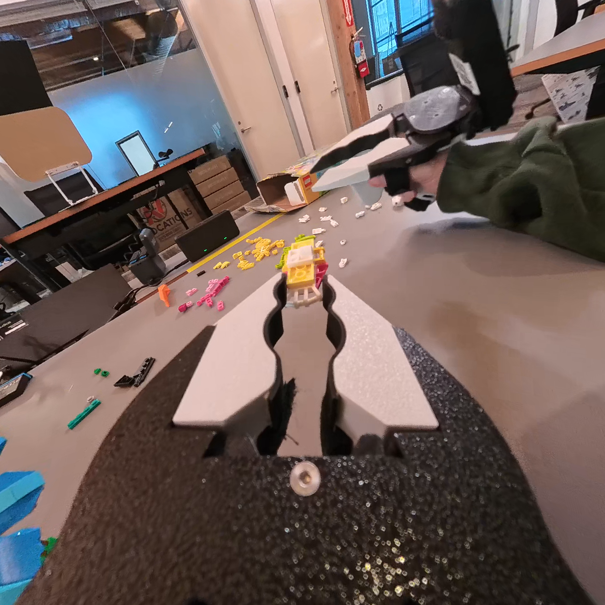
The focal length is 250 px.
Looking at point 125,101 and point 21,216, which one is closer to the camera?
point 21,216

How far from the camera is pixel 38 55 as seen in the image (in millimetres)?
2486

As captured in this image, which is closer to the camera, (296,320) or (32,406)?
(296,320)

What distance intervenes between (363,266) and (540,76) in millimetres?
4902

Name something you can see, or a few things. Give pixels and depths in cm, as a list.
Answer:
- yellow assembly (302, 267): 15.1 cm

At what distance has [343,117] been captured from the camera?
15.138ft

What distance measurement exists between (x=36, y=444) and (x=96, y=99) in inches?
157.50

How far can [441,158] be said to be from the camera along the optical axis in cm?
25.0

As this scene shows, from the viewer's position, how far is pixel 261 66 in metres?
3.594

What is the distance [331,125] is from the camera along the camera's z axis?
4515 millimetres

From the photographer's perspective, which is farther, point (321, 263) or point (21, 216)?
point (21, 216)

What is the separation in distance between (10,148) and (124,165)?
8.100ft

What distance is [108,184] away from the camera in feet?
10.160

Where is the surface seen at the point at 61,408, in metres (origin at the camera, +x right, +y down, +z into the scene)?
(-0.278, 0.122, 0.293)

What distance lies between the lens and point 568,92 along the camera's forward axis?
1.669m

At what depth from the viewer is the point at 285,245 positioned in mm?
434

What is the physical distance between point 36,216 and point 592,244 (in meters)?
4.102

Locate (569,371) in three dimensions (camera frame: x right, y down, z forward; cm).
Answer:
(15.2, 4.0, 14.5)
